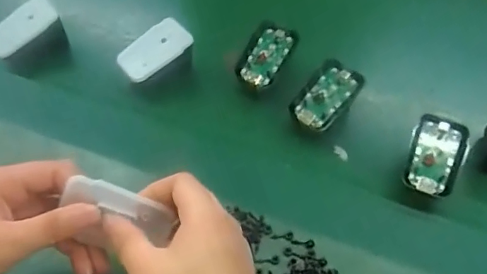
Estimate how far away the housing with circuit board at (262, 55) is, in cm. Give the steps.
Edge pixels: (285, 28), (249, 86)
True size ~ 6.5 cm
Size in pixels = sqrt((285 - 249)**2 + (86 - 28)**2) = 68 px
Focal length ~ 500 px
Distance = focal length * true size / size in pixels = 500 * 6.5 / 68 = 47.8 cm
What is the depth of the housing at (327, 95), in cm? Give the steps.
Edge pixels: (349, 69), (305, 126)
True size ~ 6.6 cm
Size in pixels = sqrt((349 - 305)**2 + (126 - 69)**2) = 72 px
Distance = focal length * true size / size in pixels = 500 * 6.6 / 72 = 45.8 cm
